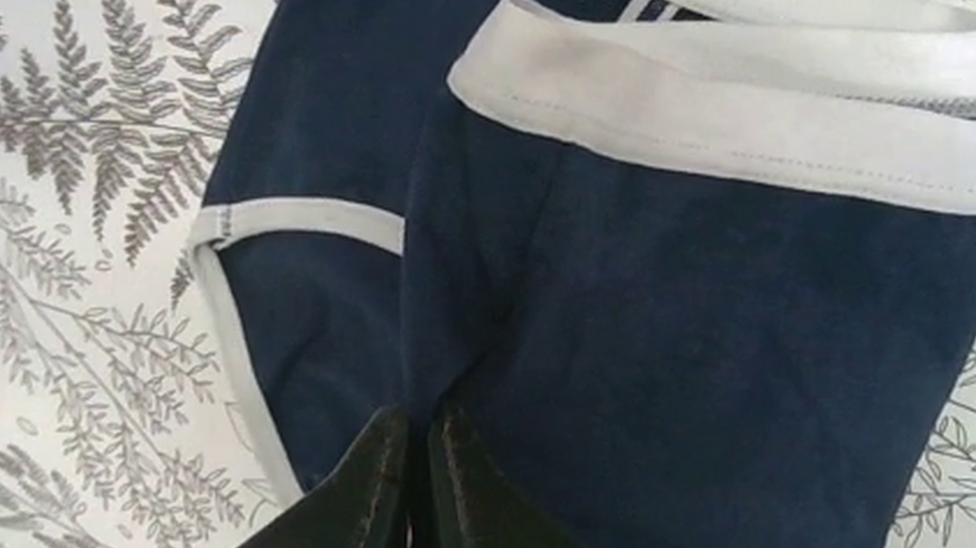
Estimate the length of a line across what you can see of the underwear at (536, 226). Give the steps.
Real span ≈ 17.0 cm
Endpoints: (233, 125), (959, 368)
Apparent span = √((959 - 233)² + (368 - 125)²) = 766 px
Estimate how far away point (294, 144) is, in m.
0.225
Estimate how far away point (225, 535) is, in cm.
28.0
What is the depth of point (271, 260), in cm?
23.8
